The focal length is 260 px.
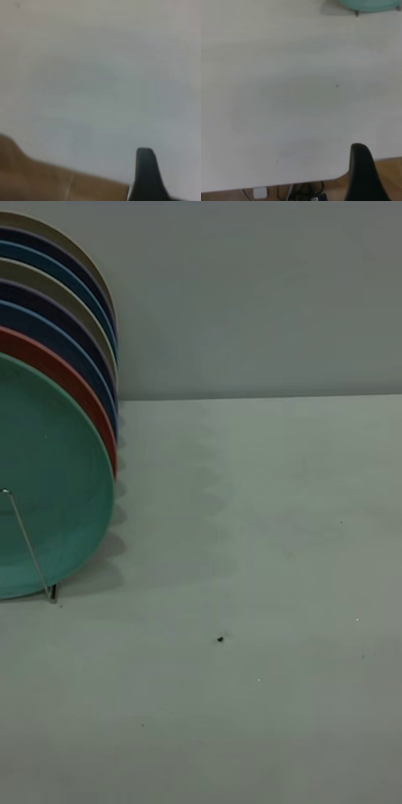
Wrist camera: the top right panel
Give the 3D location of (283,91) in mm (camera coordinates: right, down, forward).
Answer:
(-31, -16, 446)

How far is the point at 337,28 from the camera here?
19.24 inches

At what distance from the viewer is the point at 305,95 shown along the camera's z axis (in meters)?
0.44

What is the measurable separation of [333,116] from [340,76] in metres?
0.07

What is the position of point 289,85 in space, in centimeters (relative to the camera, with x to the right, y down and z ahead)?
(-2.0, -2.7, 45.0)

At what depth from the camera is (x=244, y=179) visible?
1.304ft

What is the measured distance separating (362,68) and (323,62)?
0.231 feet

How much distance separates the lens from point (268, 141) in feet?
1.37

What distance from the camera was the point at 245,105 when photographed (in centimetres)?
44.0

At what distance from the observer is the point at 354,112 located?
0.43 metres

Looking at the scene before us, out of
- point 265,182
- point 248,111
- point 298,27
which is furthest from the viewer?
point 298,27

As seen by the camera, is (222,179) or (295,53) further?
(295,53)

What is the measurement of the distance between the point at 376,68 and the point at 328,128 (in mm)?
141

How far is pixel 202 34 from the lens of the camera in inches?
19.48

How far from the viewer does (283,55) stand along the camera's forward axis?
47.2 centimetres

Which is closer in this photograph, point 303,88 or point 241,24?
point 303,88

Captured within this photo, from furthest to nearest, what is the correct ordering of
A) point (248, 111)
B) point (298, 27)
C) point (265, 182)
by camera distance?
point (298, 27) → point (248, 111) → point (265, 182)

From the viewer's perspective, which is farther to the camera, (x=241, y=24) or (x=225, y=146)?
(x=241, y=24)

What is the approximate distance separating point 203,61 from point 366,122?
307 mm

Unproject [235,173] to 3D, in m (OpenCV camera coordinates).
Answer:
(-0.102, 0.113, 0.402)

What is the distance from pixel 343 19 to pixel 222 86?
0.26 metres

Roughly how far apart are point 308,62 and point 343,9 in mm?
133

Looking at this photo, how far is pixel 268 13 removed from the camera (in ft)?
1.66
